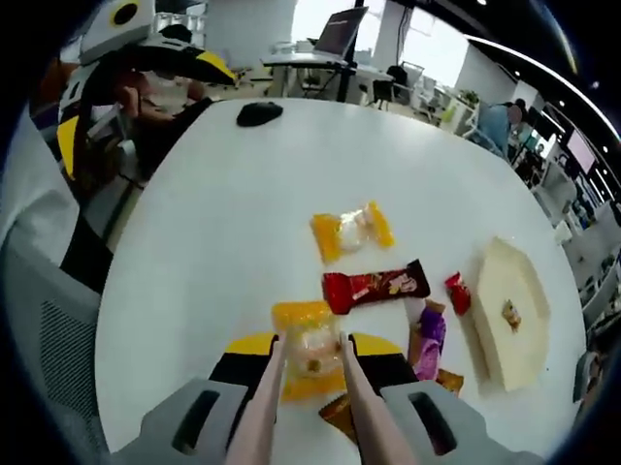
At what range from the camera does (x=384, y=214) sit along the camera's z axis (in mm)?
228

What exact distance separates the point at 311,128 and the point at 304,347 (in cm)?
34.9

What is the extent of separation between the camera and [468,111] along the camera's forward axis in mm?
2155

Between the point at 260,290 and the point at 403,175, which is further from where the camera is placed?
the point at 403,175

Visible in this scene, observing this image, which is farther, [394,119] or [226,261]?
[394,119]

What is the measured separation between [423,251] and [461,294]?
6.5 centimetres

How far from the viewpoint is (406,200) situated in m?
0.250

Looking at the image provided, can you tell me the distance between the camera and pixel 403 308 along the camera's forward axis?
0.164 m

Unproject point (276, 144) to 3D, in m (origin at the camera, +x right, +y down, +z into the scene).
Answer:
(-0.058, -0.146, 0.287)

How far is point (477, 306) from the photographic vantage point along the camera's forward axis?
0.146 metres

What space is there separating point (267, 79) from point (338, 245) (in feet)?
14.098

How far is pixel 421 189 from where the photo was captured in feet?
0.894

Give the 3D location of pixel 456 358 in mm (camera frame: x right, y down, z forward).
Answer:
(136, 114, 136)

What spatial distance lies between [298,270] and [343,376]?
0.310 ft

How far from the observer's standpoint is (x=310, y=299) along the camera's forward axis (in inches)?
6.34

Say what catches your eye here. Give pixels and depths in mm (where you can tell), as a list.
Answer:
- red bar (377, 288): 159 mm
- yellow packet (310, 354): 119 mm
- small red packet (456, 291): 168 mm
- white table (195, 223): 189 mm
- cream hexagonal tray (501, 276)

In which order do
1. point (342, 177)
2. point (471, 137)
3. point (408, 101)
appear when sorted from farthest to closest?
point (408, 101) → point (471, 137) → point (342, 177)

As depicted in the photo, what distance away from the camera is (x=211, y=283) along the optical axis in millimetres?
156
